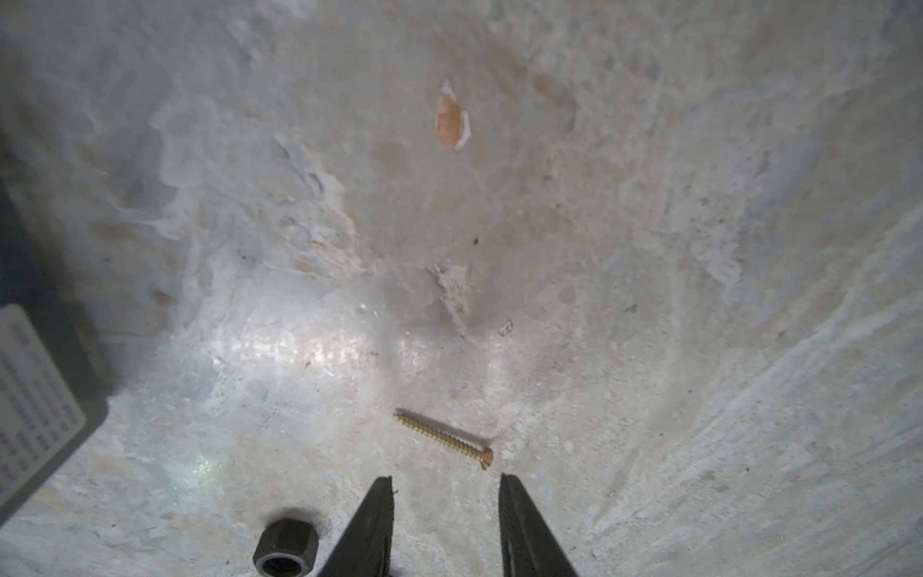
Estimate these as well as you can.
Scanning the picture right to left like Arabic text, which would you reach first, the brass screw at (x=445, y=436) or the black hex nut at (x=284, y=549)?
The brass screw
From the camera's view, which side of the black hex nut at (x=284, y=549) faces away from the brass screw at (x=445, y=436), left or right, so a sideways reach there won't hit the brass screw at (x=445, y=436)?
Left
